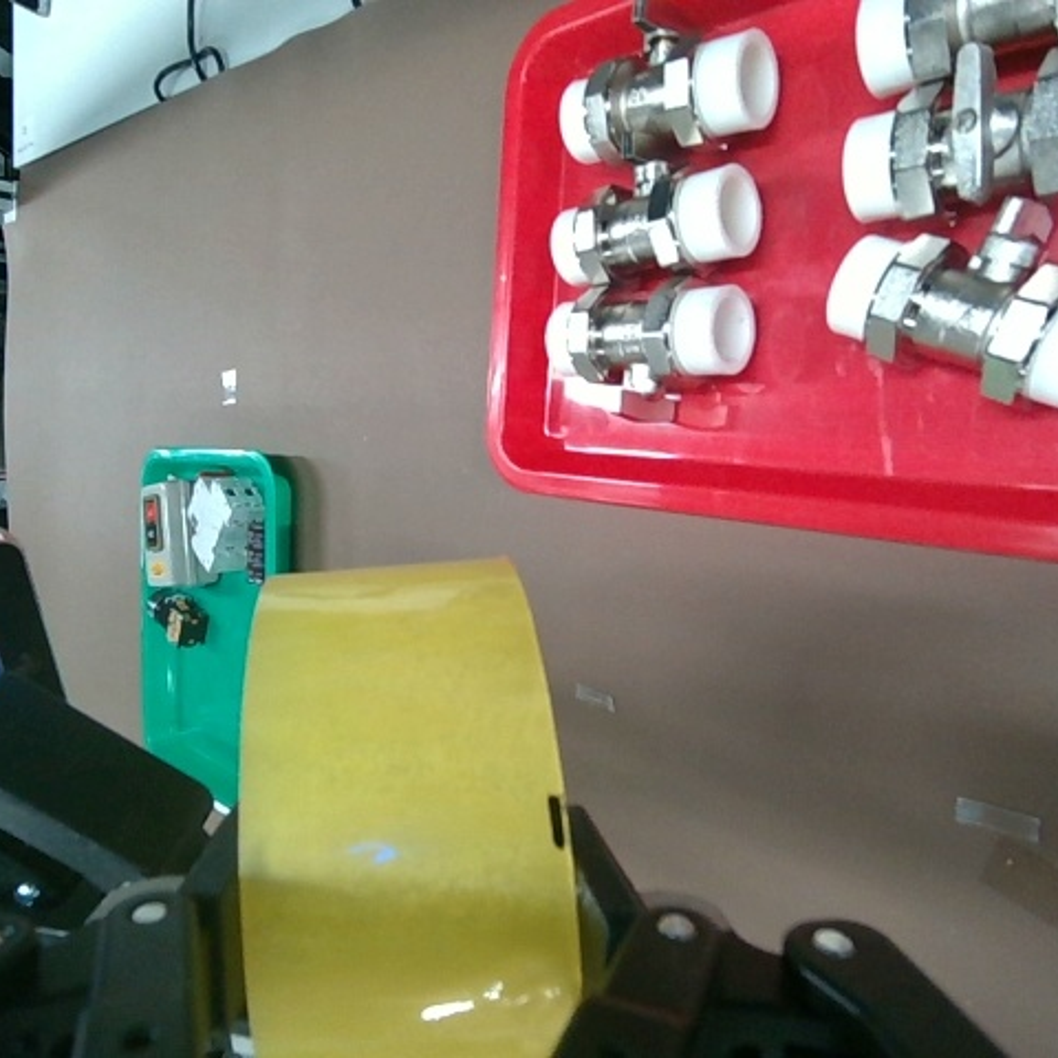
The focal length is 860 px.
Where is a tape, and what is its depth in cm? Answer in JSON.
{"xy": [408, 887], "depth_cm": 12.5}
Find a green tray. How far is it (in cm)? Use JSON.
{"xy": [192, 688], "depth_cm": 87.6}
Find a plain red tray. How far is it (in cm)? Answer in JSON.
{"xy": [829, 439], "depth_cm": 38.7}
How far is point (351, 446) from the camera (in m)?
0.660
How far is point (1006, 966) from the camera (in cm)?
35.0
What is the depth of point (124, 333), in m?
0.968
